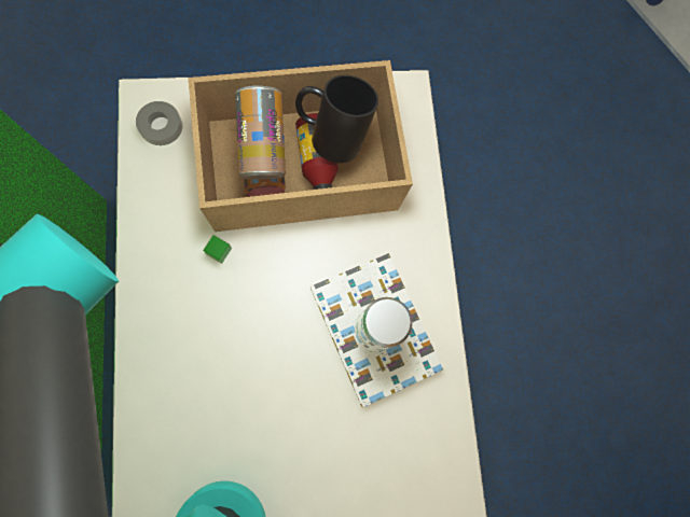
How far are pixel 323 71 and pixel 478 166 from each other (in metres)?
0.898

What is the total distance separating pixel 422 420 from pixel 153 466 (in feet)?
1.305

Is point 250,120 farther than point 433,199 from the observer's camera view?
No

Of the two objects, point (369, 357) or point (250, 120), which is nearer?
point (250, 120)

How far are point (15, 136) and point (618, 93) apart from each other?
5.524 feet

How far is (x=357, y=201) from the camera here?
761 millimetres

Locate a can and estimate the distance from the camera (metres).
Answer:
[383,324], 0.655 metres

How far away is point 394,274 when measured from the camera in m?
0.796

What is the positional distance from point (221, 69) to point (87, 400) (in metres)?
1.349

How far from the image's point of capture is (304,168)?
2.591 ft

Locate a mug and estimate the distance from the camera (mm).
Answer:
(335, 125), 700 mm

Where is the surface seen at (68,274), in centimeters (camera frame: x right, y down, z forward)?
(-24.6, 1.4, 44.8)

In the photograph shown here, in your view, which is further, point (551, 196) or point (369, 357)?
point (551, 196)

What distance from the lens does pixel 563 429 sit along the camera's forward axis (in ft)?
4.525

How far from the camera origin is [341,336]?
76.8 centimetres

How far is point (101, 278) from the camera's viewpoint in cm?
47.0

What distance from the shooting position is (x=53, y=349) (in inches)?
15.79

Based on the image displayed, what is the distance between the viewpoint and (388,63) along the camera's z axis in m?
0.759

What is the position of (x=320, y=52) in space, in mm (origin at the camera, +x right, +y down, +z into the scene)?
(-76, -648, 1580)
